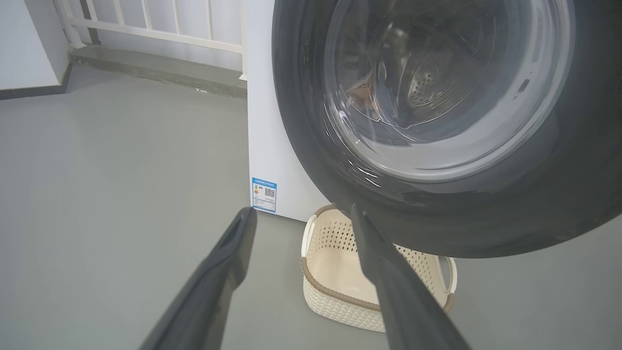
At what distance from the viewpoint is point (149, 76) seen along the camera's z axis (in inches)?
45.49

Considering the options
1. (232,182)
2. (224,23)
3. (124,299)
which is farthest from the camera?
(224,23)

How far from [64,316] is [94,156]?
1.615ft

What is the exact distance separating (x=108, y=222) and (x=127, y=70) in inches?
38.47

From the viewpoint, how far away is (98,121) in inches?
33.65

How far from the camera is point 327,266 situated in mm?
541

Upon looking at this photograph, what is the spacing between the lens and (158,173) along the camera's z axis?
0.70 m

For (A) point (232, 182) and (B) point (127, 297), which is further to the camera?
(A) point (232, 182)

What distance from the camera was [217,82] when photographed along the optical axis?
109.3 centimetres

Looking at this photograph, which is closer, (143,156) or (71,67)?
(143,156)

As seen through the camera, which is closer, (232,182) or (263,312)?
(263,312)

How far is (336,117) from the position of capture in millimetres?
436

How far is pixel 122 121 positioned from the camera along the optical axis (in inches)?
34.56

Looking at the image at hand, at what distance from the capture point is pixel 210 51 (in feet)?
3.78

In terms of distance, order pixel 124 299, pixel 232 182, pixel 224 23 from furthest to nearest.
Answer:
1. pixel 224 23
2. pixel 232 182
3. pixel 124 299

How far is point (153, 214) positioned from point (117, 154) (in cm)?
30.7

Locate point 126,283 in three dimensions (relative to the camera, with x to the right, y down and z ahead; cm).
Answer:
(-35.4, 22.0, 44.7)

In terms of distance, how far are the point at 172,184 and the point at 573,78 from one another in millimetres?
844

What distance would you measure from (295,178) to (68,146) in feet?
2.50

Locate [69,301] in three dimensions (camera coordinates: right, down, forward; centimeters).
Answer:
(-43.3, 23.9, 40.5)

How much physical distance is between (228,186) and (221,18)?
765 millimetres

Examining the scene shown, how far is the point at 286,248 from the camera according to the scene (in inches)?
22.25

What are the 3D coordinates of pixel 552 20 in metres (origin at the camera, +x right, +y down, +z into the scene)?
(0.320, -0.197, 0.298)
